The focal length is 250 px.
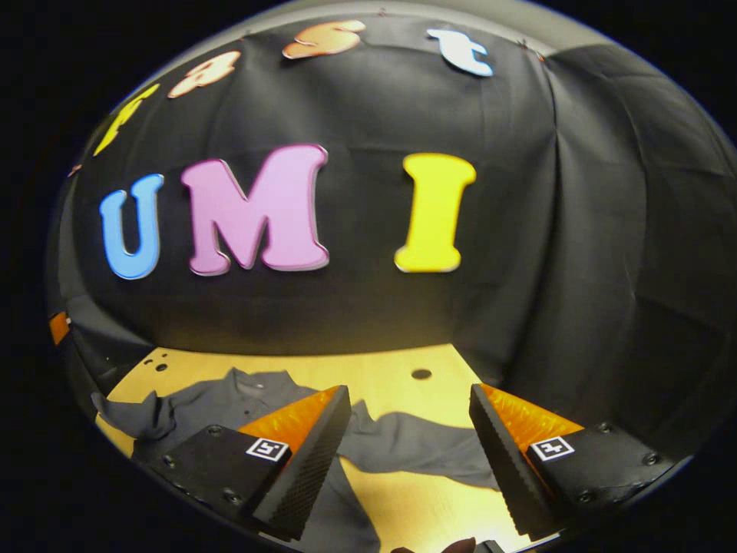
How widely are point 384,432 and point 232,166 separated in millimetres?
691

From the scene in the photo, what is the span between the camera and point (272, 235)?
1.645 ft

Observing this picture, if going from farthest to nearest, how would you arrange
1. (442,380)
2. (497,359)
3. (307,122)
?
(497,359), (442,380), (307,122)

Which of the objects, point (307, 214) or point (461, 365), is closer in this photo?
point (307, 214)

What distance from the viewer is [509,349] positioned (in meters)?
0.631

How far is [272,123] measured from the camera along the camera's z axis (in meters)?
0.418

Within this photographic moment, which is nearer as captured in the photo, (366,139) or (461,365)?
(366,139)

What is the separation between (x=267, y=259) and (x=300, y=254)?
0.079m

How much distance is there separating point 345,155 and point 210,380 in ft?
2.327

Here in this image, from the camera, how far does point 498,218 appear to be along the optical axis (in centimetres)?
55.3

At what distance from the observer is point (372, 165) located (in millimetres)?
475

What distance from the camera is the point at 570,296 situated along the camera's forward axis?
18.46 inches

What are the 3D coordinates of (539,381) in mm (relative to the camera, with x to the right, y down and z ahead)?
(474, 342, 515)

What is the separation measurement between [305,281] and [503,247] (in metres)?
0.514

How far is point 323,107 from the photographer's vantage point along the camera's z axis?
0.419 m

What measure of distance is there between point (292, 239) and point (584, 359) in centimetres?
78.0

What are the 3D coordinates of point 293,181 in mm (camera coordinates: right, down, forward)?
(-162, -223, 465)

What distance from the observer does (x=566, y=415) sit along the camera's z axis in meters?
0.404

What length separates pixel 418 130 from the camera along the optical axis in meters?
0.459

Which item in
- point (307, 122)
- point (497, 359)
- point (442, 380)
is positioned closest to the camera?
point (307, 122)

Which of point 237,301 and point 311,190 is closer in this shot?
point 311,190

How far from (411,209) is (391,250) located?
114mm

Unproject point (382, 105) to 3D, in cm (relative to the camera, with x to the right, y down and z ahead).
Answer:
(1.2, -43.9, 43.0)
